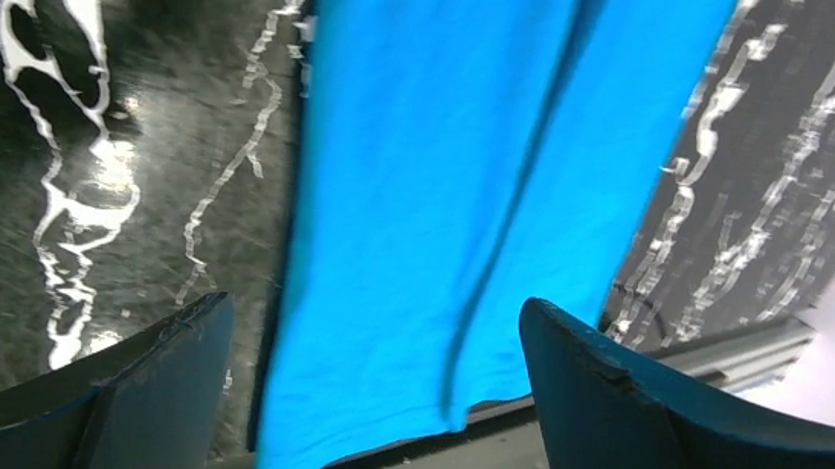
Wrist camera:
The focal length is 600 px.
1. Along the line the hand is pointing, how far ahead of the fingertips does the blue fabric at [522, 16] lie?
4.9 in
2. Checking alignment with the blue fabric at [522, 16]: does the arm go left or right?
Right
